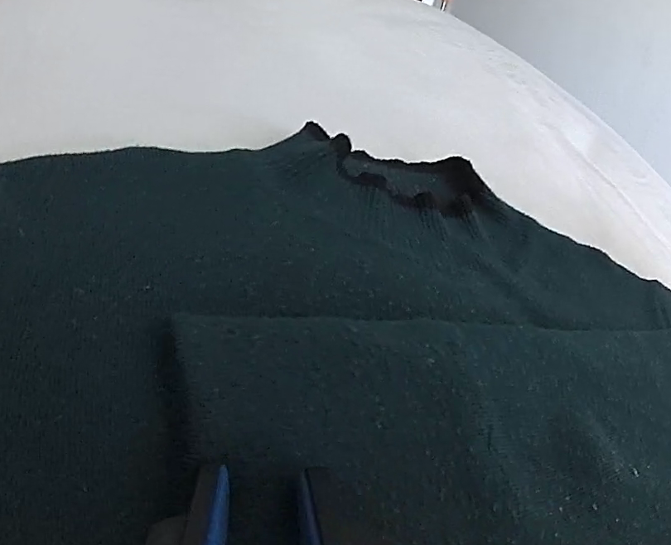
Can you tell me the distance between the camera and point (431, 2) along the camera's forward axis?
2.570 metres

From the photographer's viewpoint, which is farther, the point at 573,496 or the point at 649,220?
the point at 649,220

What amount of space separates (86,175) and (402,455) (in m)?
0.144

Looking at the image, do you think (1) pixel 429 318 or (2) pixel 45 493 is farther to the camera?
(1) pixel 429 318

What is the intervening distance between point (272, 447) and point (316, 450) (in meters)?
0.012

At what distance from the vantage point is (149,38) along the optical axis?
0.326 meters

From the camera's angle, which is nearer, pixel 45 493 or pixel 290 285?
pixel 45 493

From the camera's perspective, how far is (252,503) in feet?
0.348

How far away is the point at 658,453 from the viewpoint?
0.617 feet

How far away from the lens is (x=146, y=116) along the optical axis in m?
0.234

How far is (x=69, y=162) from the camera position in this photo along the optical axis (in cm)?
16.9

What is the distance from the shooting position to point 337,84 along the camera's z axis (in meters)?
0.372

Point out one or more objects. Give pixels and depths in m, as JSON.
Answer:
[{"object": "sweater", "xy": [24, 358], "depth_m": 0.109}]

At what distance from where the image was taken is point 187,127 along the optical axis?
23.8 centimetres

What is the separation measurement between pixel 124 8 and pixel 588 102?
5.814 feet

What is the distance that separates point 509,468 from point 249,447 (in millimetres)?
82

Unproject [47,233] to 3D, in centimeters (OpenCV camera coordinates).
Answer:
(-8.9, -1.5, 14.0)

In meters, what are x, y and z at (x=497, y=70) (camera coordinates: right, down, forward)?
(0.264, -0.325, 0.739)
